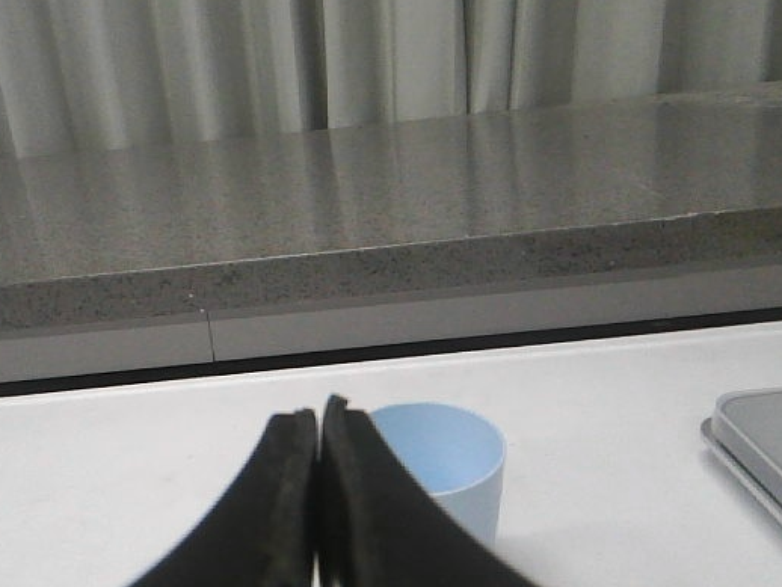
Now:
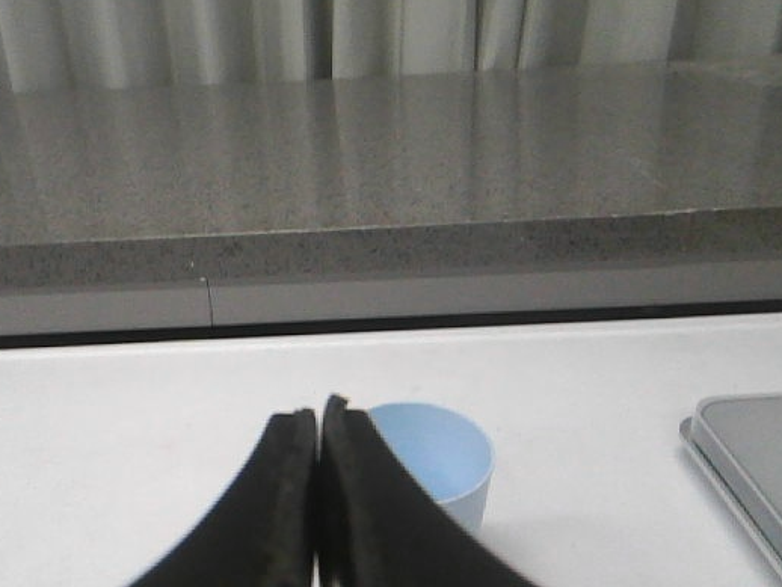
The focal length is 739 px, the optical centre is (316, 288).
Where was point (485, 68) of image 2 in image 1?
[477, 111]
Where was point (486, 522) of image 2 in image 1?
[502, 534]
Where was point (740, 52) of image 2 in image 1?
[729, 83]
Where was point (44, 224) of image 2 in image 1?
[42, 265]
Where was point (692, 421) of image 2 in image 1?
[712, 420]
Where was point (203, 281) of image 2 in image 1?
[202, 313]
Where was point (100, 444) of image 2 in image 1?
[99, 479]
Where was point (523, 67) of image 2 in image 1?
[515, 107]
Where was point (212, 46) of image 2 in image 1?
[209, 103]
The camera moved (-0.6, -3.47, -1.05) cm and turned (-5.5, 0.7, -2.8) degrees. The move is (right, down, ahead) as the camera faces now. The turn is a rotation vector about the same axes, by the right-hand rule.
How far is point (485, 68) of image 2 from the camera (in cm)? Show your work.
In image 1: (477, 111)
Lens distortion: small
With the camera's turn undone = (477, 111) rotated by (5.5, -0.7, 2.8) degrees = (482, 43)
Disparity in y = 43 - 68 = -25 px
Pixels from centre = 43 - 288 = -245 px
Depth = (focal length * move down - pixels from centre * move ahead) / disparity = (739 * (-3.47) - (-245) * (-1.05)) / (-25) = (-2564.33 - 257.25) / (-25) = -2821.58 / (-25) = 112.9 cm
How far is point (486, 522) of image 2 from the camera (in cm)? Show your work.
In image 1: (502, 534)
Lens distortion: small
With the camera's turn undone = (502, 534) rotated by (5.5, -0.7, 2.8) degrees = (477, 465)
Disparity in y = 465 - 522 = -57 px
Pixels from centre = 465 - 288 = 177 px
Depth = (focal length * move down - pixels from centre * move ahead) / disparity = (739 * (-3.47) - 177 * (-1.05)) / (-57) = (-2564.33 - (-185.85)) / (-57) = -2378.48 / (-57) = 41.7 cm
